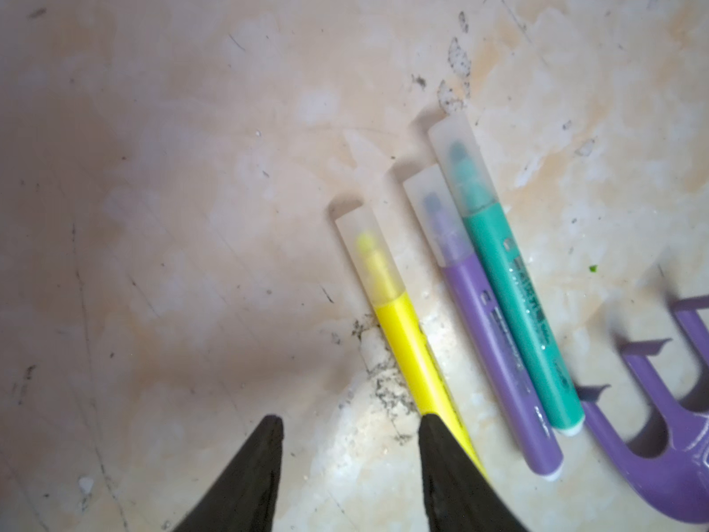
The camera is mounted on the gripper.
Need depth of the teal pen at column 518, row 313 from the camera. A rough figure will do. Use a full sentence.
Relative to the camera, the teal pen at column 518, row 313 sits at a depth of 12 cm.
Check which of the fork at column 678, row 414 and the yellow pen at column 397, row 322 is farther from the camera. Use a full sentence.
Between the fork at column 678, row 414 and the yellow pen at column 397, row 322, the one lying at greater depth is the fork.
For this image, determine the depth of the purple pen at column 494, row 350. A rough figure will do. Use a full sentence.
The purple pen at column 494, row 350 is at a depth of 12 cm.
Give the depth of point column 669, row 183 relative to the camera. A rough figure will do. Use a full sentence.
Along the camera's viewing axis, point column 669, row 183 is 14 cm out.
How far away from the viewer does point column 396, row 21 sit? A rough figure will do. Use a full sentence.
In this image, the depth of point column 396, row 21 is roughly 12 cm.
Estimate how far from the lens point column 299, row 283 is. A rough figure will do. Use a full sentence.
The distance from the camera to point column 299, row 283 is 12 cm.
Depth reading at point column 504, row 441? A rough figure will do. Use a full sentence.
The depth of point column 504, row 441 is 14 cm.
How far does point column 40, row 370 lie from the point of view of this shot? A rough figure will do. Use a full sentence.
The distance from the camera to point column 40, row 370 is 11 cm.
